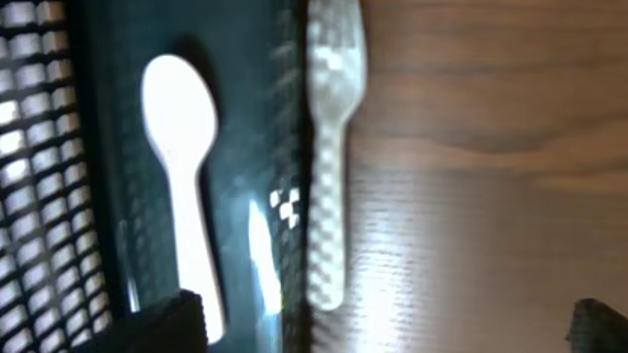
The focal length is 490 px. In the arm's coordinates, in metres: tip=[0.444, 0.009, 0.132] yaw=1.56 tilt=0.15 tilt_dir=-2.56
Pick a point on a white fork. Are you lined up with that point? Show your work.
White fork: at (335, 29)
Where the gripper would land: (411, 138)
Gap right in the picture ≈ -0.034 m
Gap up in the picture ≈ 0.050 m
Picture right, in the arm's axes = (cos(yaw), sin(yaw)) = (cos(1.56), sin(1.56)) = (0.011, 1.000)
Picture up, in the arm's axes = (-sin(yaw), cos(yaw)) = (-1.000, 0.011)
Move = gap right × picture right + gap up × picture up = -0.034 × (0.011, 1.000) + 0.050 × (-1.000, 0.011) = (-0.050, -0.033) m
Target = tip + move = (0.444, 0.009) + (-0.050, -0.033) = (0.394, -0.024) m
Length of the move = √((-0.050)² + (-0.033)²) = 0.060 m
Lined up (within 0.02 m)? 0.060 ≥ 0.02, so no
